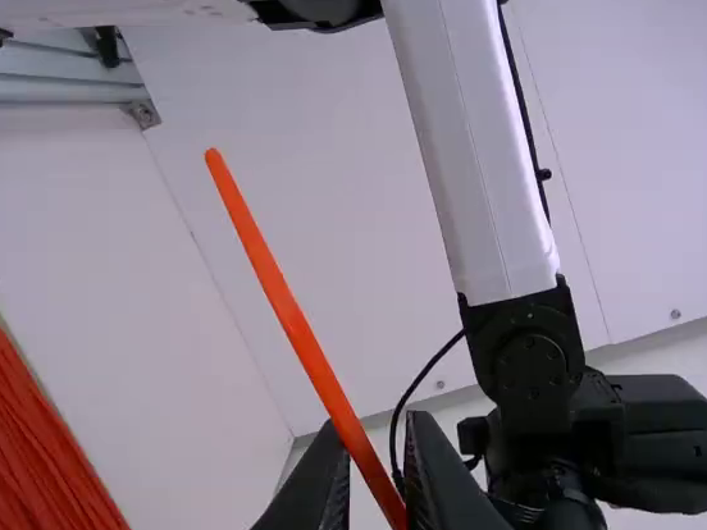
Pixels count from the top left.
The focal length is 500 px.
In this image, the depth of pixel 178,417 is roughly 67.5 cm.
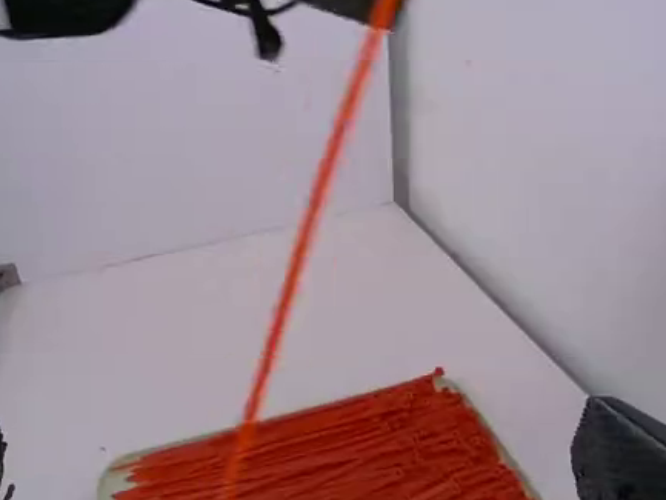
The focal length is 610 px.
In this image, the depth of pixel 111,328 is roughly 78.4 cm.
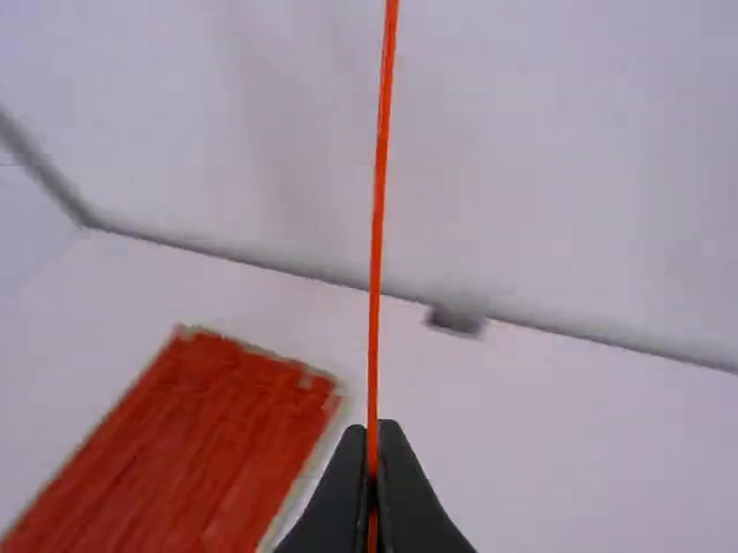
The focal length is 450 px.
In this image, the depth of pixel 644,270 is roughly 37.8 cm.
